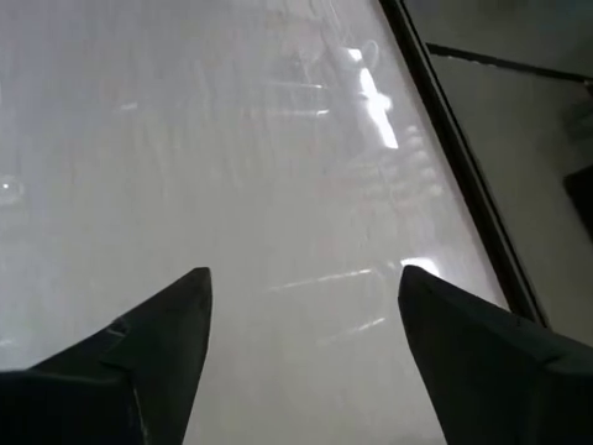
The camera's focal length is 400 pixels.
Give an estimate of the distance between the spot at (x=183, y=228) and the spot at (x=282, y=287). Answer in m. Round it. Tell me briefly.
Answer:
My estimate is 0.08 meters.
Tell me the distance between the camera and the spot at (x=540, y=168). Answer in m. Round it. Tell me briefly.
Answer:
That's 2.39 meters.
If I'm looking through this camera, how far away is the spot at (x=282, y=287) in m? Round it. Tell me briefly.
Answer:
Depth: 0.29 meters.
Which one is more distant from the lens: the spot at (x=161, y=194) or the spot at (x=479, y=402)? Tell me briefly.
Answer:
The spot at (x=161, y=194) lies farther out.
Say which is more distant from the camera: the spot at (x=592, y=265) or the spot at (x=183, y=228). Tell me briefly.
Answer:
The spot at (x=592, y=265), by depth.
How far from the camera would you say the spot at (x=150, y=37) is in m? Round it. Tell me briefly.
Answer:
It's about 0.30 meters away.
